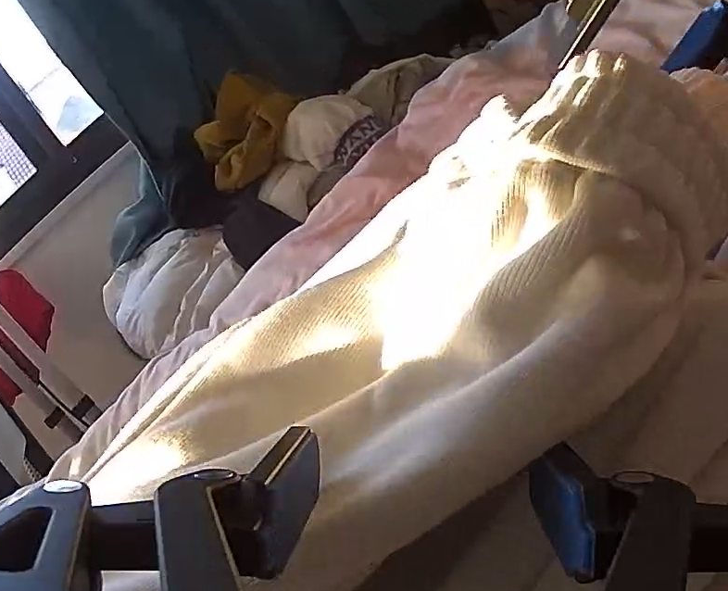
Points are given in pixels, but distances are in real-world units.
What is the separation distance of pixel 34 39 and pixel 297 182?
1.007 metres

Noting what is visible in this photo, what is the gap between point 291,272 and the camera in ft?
1.803

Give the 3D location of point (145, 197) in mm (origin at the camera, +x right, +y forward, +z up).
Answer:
(-467, 1427, 205)

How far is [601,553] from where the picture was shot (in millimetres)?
96

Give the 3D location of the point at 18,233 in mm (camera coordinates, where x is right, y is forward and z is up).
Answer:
(-879, 1608, 151)

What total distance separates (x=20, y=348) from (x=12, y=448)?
0.857ft

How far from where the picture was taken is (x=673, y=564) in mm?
74

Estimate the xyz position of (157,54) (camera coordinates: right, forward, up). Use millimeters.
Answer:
(-481, 1485, 547)

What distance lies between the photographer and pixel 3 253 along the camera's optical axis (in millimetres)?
1593

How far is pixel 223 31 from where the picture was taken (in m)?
1.578

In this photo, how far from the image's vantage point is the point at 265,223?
1.181 meters

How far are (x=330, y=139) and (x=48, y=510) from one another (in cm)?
112.9

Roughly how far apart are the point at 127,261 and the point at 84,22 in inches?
22.08

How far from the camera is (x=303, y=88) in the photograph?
1.658 meters

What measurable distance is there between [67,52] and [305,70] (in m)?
0.586

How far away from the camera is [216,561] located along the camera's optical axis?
0.263 feet

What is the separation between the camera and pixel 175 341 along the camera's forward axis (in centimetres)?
111.6
